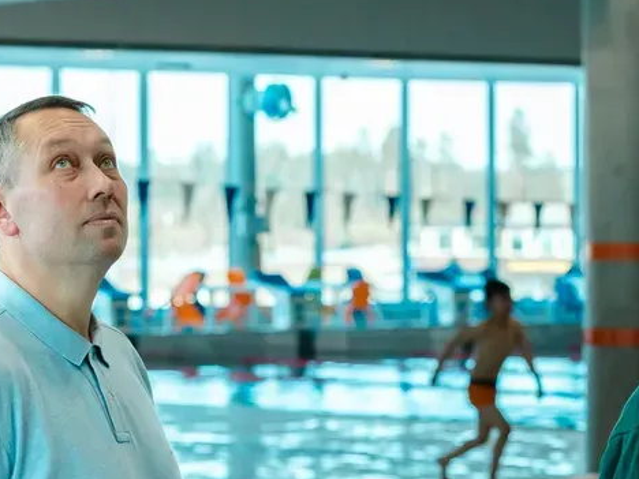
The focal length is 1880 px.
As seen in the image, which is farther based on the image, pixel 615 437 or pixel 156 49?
pixel 156 49

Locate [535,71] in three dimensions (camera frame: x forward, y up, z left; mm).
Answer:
(26277, 2300, -2967)

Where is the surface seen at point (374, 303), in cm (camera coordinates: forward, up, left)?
(2855, -97, -83)

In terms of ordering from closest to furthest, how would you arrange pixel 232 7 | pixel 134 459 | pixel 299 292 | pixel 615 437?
pixel 615 437 < pixel 134 459 < pixel 232 7 < pixel 299 292

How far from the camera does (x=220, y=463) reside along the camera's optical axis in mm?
13197

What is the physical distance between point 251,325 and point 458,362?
12.4 ft

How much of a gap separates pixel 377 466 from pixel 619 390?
2.03 m

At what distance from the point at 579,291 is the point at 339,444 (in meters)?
14.3

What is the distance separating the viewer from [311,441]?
14.7 metres

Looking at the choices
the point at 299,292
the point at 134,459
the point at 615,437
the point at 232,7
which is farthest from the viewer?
the point at 299,292

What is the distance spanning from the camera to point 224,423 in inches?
638

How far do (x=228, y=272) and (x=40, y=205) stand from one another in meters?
25.2

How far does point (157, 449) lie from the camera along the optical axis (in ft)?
8.22

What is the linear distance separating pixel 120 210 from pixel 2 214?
0.16 m

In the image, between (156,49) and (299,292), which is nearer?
(156,49)

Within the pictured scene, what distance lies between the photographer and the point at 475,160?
30.0 meters

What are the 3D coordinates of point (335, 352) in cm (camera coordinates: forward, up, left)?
(2662, -160, -22)

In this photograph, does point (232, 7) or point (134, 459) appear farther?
point (232, 7)

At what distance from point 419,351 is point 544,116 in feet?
17.5

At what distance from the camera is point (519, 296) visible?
1179 inches

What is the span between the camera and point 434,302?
1153 inches

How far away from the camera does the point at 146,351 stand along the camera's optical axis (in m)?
24.8

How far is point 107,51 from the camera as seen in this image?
21.7m
